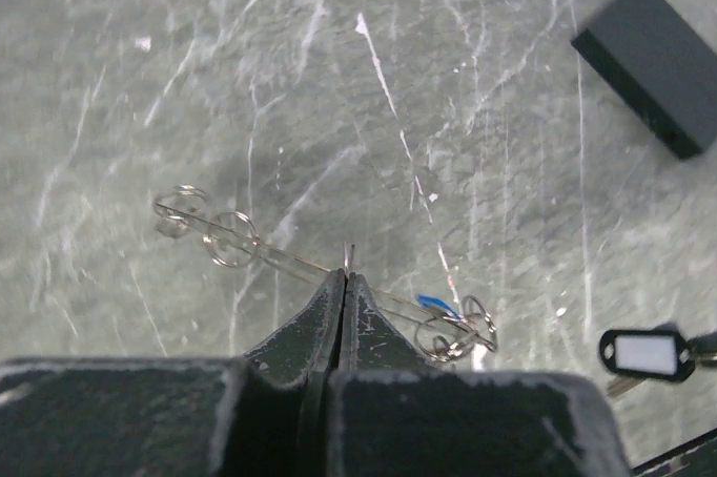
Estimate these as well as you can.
The black-framed white-label tag located at (639, 353) measures 2.0 centimeters across.
Physically, the black-framed white-label tag located at (639, 353) is about 4.2 centimeters in length.
